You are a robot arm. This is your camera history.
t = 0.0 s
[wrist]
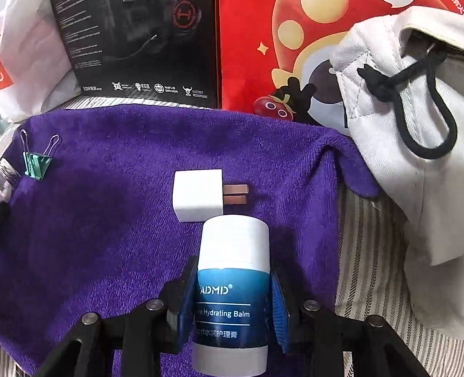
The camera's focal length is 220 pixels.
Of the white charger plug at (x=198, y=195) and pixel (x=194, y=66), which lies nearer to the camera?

white charger plug at (x=198, y=195)

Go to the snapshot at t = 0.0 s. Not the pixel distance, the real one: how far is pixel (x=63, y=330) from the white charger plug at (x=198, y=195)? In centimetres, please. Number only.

13.7

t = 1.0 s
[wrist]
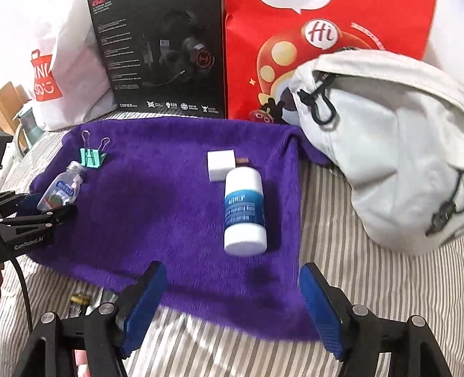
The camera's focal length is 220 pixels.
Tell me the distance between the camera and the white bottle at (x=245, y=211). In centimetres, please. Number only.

18.0

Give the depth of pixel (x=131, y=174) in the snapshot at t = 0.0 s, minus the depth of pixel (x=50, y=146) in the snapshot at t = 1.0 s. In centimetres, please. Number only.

-16.6

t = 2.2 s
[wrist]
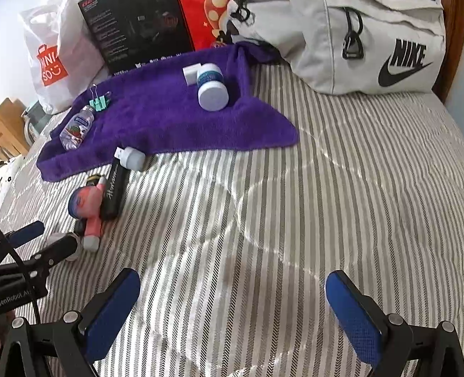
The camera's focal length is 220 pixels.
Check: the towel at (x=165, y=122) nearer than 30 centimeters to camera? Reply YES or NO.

YES

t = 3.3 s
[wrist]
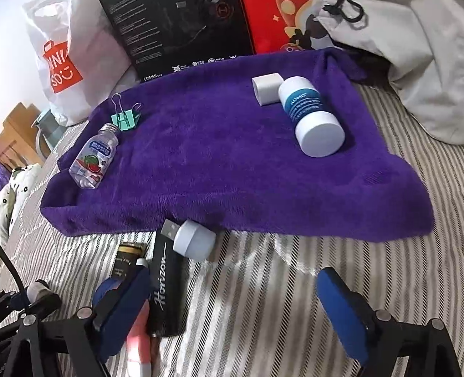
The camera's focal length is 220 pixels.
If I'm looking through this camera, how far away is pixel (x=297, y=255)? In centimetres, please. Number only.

13.0

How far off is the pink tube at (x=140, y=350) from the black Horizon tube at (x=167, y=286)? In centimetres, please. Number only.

5.0

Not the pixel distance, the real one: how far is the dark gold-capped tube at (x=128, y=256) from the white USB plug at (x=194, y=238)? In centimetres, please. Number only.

6.6

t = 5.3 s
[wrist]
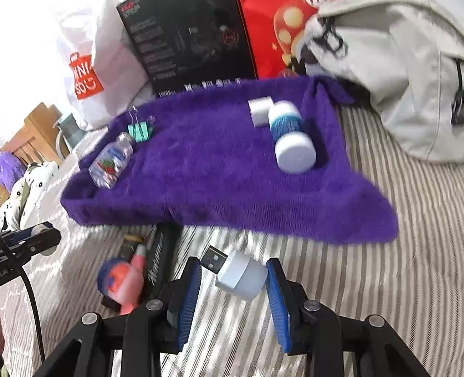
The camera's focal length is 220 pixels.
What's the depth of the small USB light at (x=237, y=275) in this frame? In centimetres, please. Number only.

10.3

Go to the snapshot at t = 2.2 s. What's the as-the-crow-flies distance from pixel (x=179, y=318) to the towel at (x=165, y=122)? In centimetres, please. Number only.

18.1

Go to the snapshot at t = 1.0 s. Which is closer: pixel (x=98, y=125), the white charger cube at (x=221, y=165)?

white charger cube at (x=221, y=165)

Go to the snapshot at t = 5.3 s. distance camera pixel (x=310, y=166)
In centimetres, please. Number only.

19.3

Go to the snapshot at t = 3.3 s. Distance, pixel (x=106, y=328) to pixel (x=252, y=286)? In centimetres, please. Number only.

9.1

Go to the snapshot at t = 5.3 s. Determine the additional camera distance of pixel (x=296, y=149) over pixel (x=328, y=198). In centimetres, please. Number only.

4.4

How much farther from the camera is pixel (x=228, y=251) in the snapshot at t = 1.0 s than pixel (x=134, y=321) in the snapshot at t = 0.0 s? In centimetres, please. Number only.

12.2

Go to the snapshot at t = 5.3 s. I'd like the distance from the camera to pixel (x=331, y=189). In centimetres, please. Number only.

14.5

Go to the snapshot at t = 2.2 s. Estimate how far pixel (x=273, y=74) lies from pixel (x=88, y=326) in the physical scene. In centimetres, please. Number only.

35.5

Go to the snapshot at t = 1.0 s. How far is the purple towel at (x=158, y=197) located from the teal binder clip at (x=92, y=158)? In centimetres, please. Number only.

12.9

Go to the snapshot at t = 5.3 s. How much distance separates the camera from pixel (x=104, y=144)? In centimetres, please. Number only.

30.4

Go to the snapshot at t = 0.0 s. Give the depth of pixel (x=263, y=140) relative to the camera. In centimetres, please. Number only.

14.7

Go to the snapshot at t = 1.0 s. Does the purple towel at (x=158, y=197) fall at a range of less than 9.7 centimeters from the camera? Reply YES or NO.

NO

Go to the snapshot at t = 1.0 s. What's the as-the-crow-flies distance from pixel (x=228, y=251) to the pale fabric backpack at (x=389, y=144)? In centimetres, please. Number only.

16.5

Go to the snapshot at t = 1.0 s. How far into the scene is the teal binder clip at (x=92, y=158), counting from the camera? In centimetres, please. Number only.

26.1

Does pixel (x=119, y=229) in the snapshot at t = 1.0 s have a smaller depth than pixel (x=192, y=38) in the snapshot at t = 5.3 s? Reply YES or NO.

YES

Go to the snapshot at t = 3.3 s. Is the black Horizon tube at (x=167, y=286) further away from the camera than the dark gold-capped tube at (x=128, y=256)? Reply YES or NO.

NO

